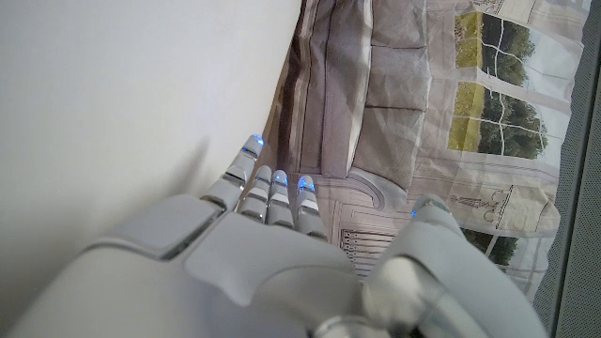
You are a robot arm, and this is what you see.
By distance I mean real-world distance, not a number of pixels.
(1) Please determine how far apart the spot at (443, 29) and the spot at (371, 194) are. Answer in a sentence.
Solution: That's roughly 45.2cm.
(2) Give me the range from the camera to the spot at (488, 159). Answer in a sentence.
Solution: I'd estimate 51.1cm.
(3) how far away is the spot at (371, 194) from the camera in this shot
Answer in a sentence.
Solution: It's about 55.7cm away.
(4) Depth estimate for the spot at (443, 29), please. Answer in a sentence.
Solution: The spot at (443, 29) sits about 55.8cm away.
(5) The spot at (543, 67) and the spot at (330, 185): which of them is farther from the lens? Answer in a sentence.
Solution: My answer is the spot at (543, 67).
